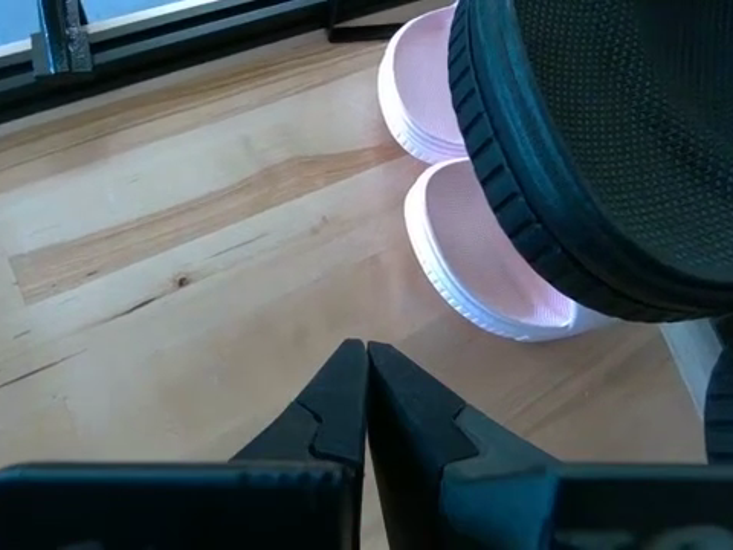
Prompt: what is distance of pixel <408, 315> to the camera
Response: It's roughly 24.3 cm from the lens.

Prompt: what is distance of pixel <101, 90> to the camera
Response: It's roughly 24.5 cm from the lens.

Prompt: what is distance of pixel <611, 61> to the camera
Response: It's roughly 9.7 cm from the lens.

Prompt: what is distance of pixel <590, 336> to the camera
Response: It's roughly 26.4 cm from the lens.

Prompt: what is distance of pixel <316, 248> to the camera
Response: It's roughly 24.3 cm from the lens.

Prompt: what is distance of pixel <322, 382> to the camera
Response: It's roughly 8.0 cm from the lens.

